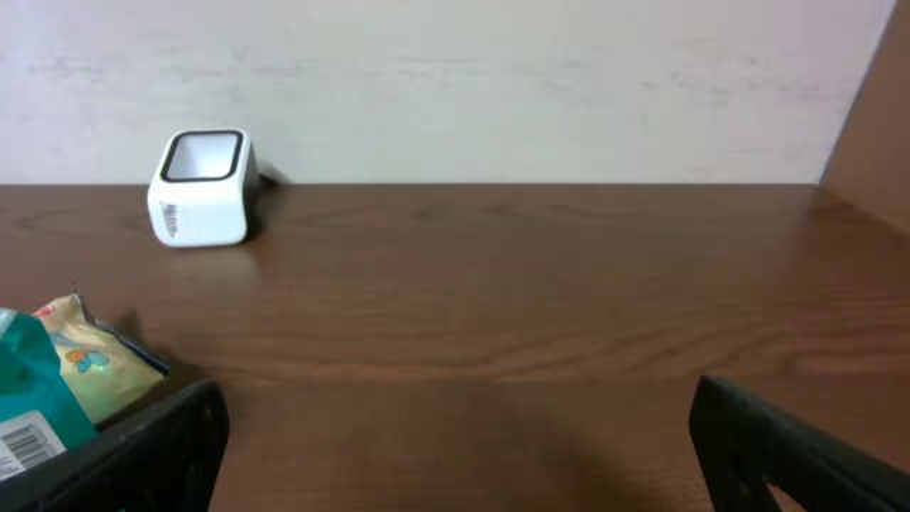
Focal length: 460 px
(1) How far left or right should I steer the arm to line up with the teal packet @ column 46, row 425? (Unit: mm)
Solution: Just about 164 millimeters to the left.
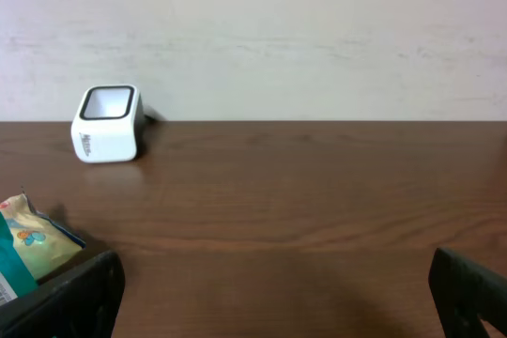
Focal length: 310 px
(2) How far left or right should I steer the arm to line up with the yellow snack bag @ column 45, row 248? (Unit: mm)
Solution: Just about 187 millimeters to the left.
